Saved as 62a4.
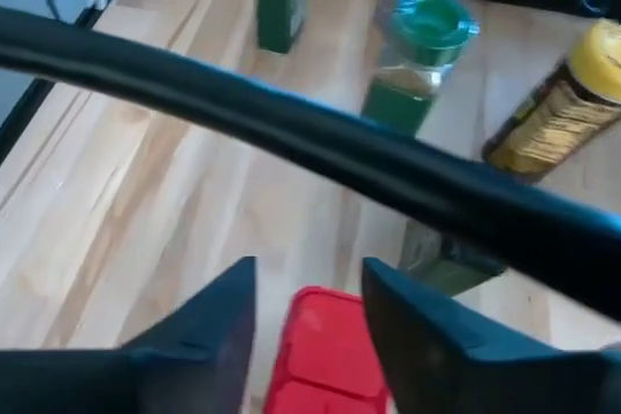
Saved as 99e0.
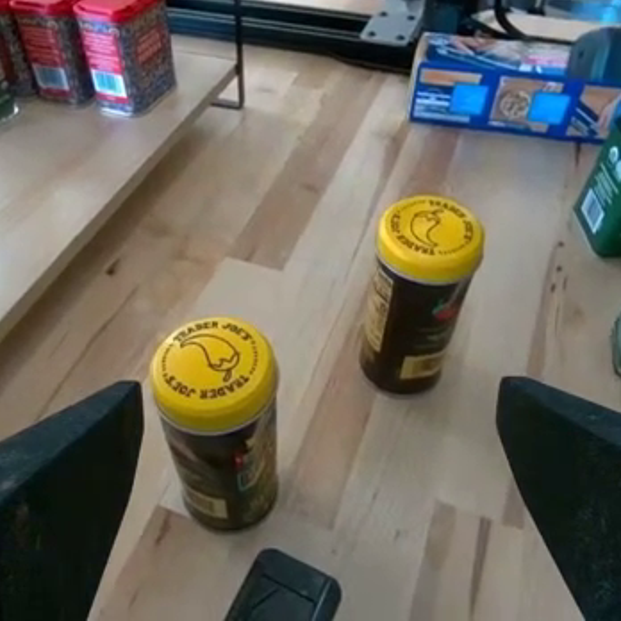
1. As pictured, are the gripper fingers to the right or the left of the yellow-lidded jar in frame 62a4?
left
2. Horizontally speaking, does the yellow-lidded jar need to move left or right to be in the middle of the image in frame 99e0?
right
